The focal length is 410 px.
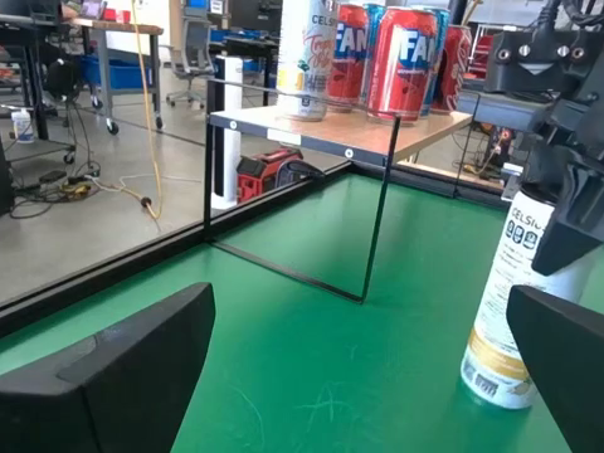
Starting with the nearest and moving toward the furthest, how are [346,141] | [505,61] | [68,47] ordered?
[505,61] → [346,141] → [68,47]

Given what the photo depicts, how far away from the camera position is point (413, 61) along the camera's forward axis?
0.437m

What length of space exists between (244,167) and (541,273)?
2.225 meters

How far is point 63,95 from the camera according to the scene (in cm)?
352.0

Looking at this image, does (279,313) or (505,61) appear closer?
(505,61)

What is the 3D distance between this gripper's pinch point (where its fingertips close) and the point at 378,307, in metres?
0.291

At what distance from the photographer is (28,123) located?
10.611ft

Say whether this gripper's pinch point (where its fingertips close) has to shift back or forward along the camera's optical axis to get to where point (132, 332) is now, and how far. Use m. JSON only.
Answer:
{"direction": "back", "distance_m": 0.032}

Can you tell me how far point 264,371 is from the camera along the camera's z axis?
0.992ft

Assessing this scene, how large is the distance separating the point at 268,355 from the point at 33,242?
7.407 feet

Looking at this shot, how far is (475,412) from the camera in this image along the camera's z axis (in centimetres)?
27.7

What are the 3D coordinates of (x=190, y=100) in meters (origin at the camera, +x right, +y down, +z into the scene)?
(-1.365, -1.556, 5.107)

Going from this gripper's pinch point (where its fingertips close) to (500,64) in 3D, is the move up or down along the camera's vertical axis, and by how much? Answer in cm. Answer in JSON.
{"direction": "up", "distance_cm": 10.9}

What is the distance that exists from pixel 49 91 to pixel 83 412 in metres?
4.140

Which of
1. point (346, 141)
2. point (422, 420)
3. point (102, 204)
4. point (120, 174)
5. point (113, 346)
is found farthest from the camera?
point (120, 174)

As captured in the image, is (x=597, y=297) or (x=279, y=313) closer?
(x=279, y=313)

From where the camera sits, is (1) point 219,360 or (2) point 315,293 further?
(2) point 315,293

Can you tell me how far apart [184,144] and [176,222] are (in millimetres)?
1723

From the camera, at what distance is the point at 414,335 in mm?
353

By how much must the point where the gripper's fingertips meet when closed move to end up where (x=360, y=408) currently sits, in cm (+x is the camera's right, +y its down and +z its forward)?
(2.4, 10.5, 16.7)

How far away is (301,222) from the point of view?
0.551 meters

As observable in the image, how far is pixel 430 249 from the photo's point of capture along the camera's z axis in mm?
511

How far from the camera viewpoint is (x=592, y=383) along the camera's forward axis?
0.075 m

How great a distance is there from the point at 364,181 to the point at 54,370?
0.693 meters

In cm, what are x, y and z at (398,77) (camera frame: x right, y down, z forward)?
(10.7, -16.5, 44.5)

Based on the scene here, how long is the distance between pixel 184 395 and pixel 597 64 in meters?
0.246

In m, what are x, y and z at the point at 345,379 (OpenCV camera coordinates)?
(0.033, 0.114, 0.301)
